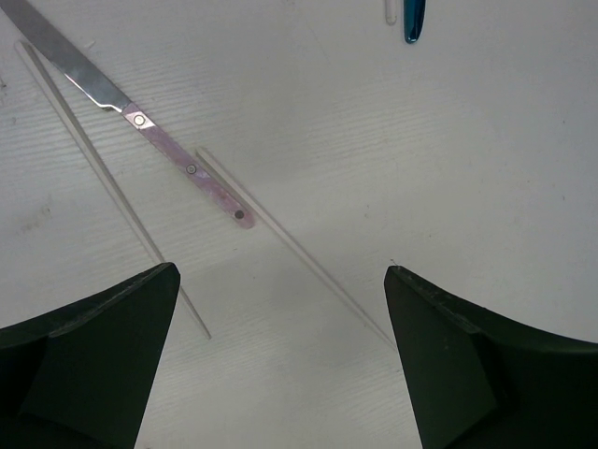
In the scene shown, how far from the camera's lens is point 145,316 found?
0.390 feet

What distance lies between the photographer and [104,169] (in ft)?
0.803

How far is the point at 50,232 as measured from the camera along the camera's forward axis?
243mm

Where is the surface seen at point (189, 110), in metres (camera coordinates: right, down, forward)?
(-0.074, -0.083, 0.254)

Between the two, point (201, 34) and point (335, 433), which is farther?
point (335, 433)

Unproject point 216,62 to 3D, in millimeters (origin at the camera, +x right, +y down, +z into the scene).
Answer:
(-55, -118, 254)

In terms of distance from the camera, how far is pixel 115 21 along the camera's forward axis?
9.35 inches

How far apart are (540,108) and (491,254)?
135 millimetres

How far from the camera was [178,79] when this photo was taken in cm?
25.0

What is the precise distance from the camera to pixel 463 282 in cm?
31.8

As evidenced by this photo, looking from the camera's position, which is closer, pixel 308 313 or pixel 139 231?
pixel 139 231

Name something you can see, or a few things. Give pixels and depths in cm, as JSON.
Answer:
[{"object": "pink-handled knife", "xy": [188, 167], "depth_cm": 25.6}]

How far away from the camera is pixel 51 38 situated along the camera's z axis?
9.09 inches

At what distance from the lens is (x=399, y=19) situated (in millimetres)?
279

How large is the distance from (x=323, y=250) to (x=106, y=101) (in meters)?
0.186

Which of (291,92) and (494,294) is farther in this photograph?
(494,294)

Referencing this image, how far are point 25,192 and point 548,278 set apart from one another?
0.432 meters

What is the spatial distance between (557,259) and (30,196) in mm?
434
